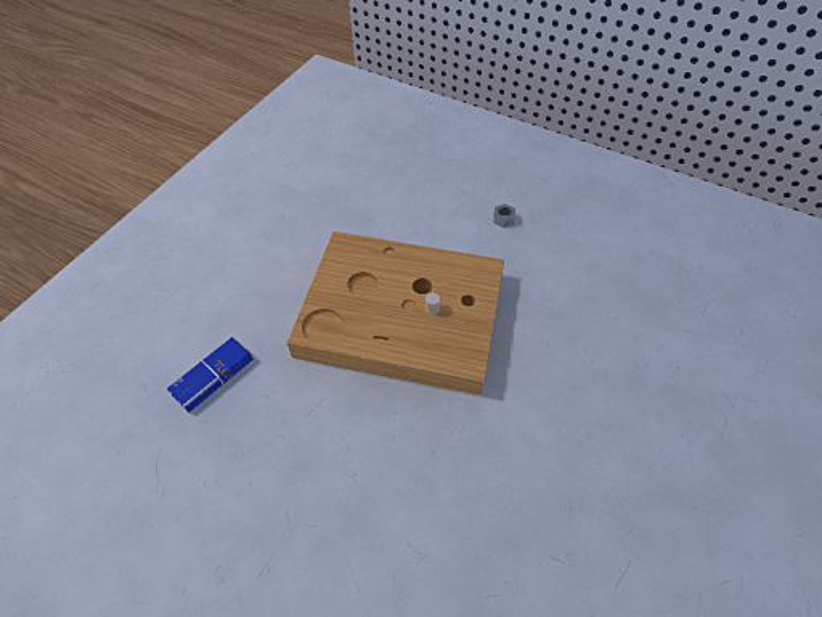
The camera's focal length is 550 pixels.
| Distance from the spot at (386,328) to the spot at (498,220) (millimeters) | 221 mm |
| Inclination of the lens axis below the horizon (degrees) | 55° |
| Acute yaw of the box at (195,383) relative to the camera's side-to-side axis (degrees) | 48° |
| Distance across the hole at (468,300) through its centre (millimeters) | 15 mm |
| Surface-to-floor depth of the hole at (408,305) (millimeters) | 4 mm |
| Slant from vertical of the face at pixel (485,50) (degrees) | 0° |
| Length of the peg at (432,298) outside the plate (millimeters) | 19 mm |
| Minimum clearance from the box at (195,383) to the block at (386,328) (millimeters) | 41 mm |
